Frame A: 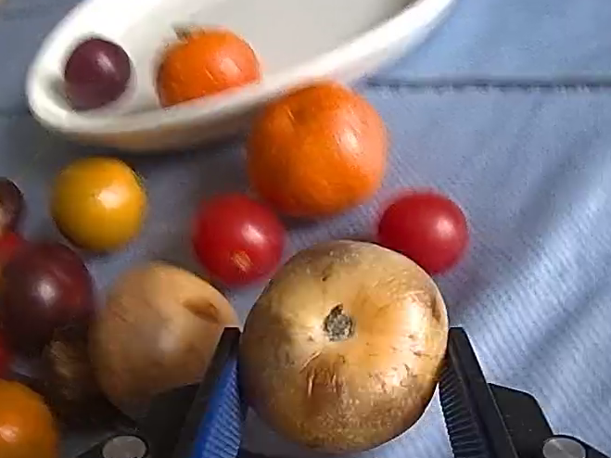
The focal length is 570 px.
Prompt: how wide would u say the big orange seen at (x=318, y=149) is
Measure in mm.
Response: 48 mm.

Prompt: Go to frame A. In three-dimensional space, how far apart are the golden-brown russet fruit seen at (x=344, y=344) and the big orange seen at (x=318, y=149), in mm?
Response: 85 mm.

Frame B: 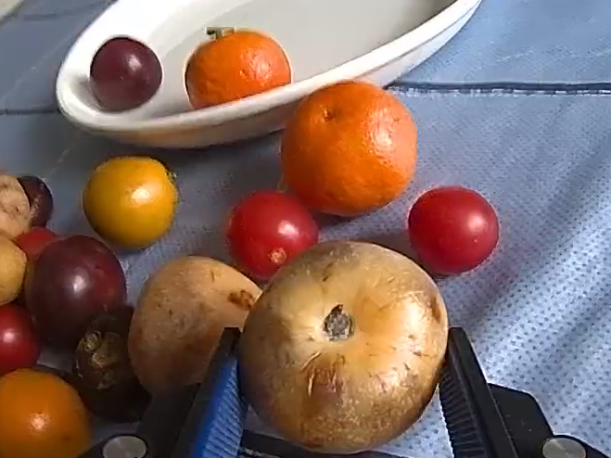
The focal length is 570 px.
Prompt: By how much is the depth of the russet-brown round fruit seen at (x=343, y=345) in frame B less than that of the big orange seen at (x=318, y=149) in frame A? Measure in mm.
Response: 73 mm.

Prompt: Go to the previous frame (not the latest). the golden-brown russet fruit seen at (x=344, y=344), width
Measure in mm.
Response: 40 mm.

